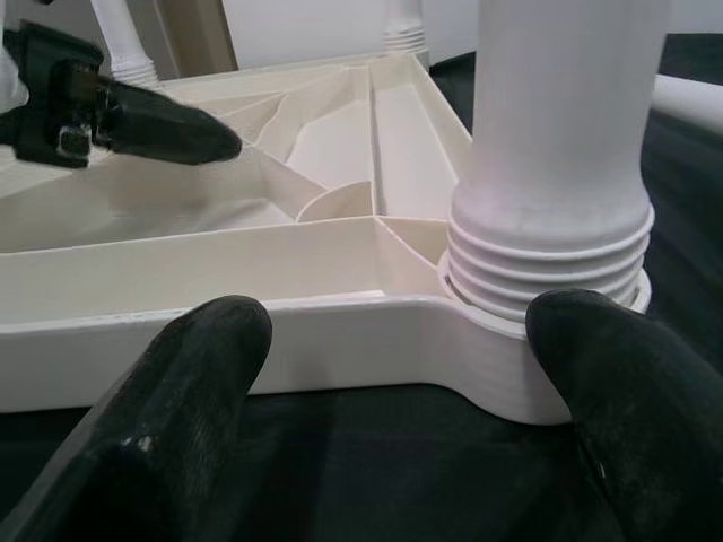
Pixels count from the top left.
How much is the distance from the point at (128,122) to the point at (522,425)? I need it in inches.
7.3 inches

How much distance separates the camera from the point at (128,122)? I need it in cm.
18.7 centimeters

